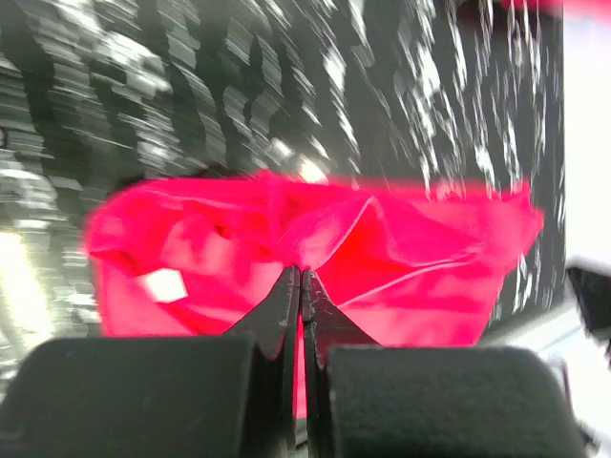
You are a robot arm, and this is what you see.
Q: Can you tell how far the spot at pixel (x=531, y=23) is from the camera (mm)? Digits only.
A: 497
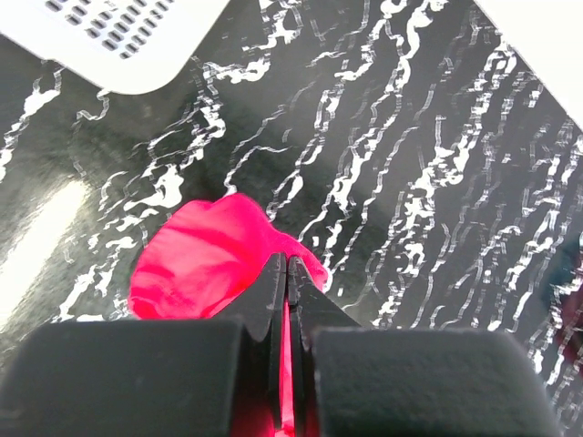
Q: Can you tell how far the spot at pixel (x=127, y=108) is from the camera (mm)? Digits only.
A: 317
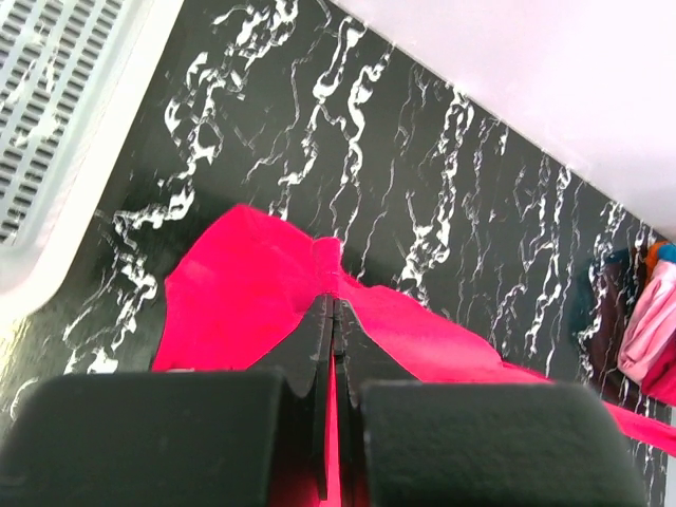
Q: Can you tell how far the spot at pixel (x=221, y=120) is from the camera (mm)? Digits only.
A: 364
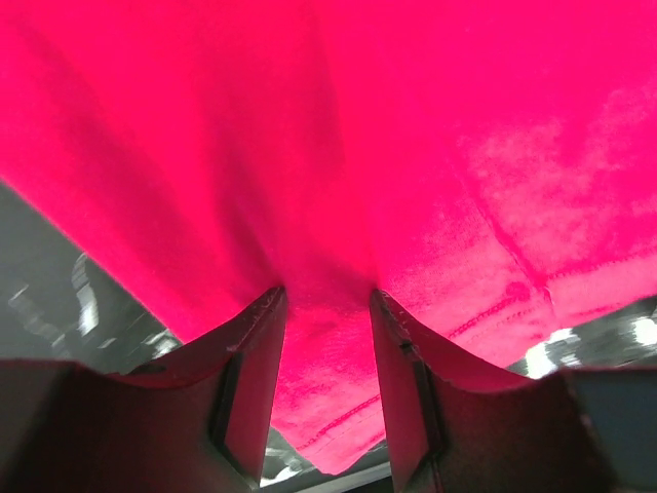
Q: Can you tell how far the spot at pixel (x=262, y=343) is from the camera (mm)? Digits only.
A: 117
